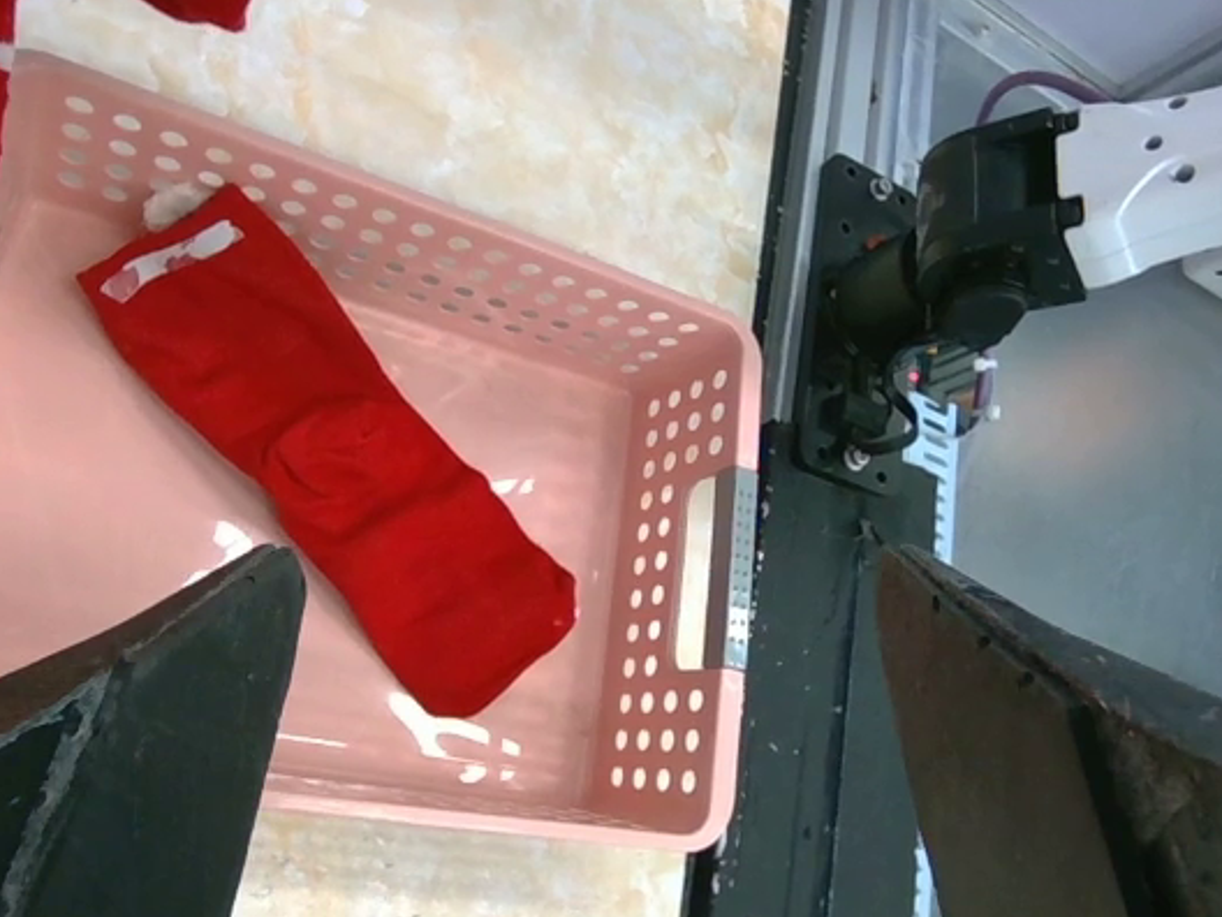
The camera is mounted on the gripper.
The length of the red sock @ (x=223, y=316) is about 8.4in.
Width-wise, the red sock @ (x=223, y=316) comes in at 2.6in.
The camera sees the red sock @ (x=223, y=316) at a depth of 14.7in.
